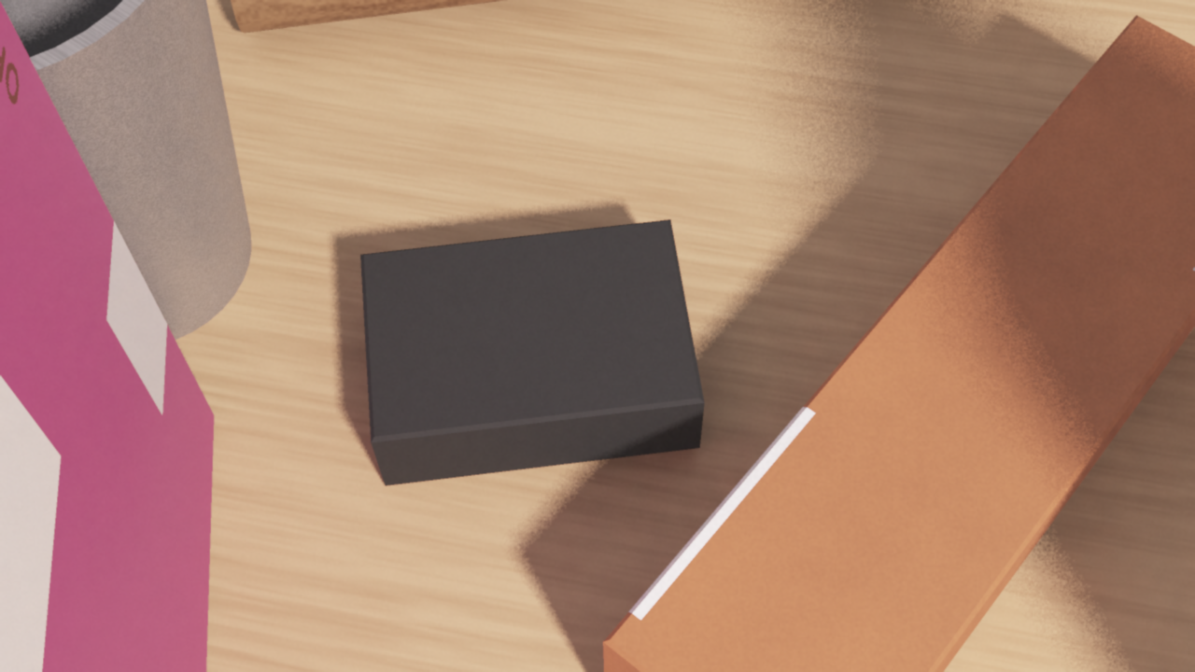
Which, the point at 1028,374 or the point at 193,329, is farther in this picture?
the point at 193,329

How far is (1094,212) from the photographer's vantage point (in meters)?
0.287

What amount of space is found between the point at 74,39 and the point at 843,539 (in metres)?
0.148

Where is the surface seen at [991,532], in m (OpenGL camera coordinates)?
(0.067, -0.033, -0.254)

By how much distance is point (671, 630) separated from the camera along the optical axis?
24.6cm

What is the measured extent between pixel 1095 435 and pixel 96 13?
0.681 ft

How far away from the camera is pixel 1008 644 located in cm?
28.3

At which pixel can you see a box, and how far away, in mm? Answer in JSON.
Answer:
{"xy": [528, 353], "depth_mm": 292}

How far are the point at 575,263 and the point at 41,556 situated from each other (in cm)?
13.2

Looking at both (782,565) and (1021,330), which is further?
(1021,330)

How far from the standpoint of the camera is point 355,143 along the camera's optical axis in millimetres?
345

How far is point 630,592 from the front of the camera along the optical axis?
0.289 meters

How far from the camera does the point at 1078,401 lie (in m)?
0.266

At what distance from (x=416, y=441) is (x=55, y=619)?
94mm

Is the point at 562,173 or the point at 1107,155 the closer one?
the point at 1107,155

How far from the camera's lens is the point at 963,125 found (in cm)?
34.5

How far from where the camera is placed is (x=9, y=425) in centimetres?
19.1

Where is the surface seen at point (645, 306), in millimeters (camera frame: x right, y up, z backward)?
(9, 6, -297)
